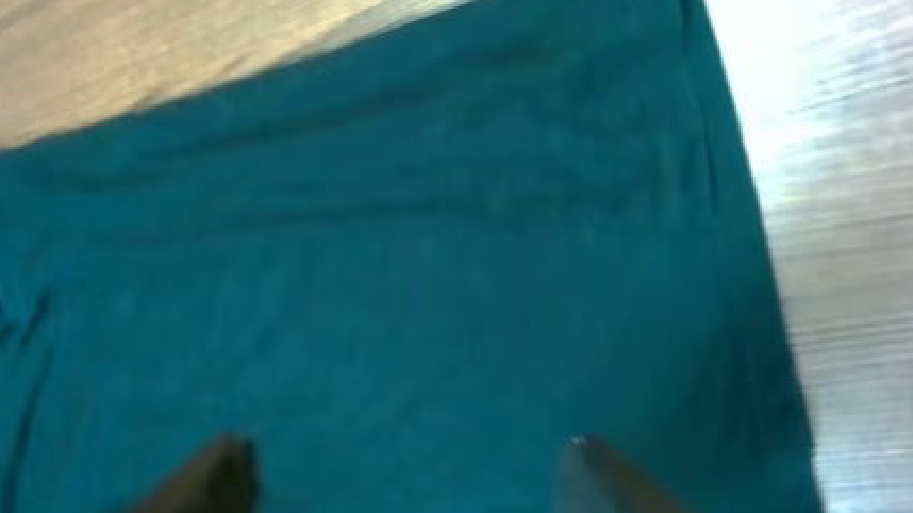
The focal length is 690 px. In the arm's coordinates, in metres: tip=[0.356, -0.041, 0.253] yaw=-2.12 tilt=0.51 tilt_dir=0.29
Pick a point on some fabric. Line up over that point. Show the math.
Fabric: at (399, 260)
Where the gripper would land: (614, 240)
Error right in the image ≈ -0.115 m
Error up in the image ≈ -0.017 m
Image right, in the arm's axes = (cos(yaw), sin(yaw)) = (cos(-2.12), sin(-2.12)) = (-0.522, -0.853)
Image up, in the arm's axes = (-sin(yaw), cos(yaw)) = (0.853, -0.522)
Move = error right * image right + error up * image up = -0.115 * (-0.522, -0.853) + (-0.017) * (0.853, -0.522) = (0.046, 0.107) m
Goal = tip + move = (0.356, -0.041) + (0.046, 0.107) = (0.402, 0.066) m
Distance to move = sqrt(0.046^2 + 0.107^2) = 0.116 m
Lined up before moving (within 0.02 m)? 0.116 >= 0.02, so no
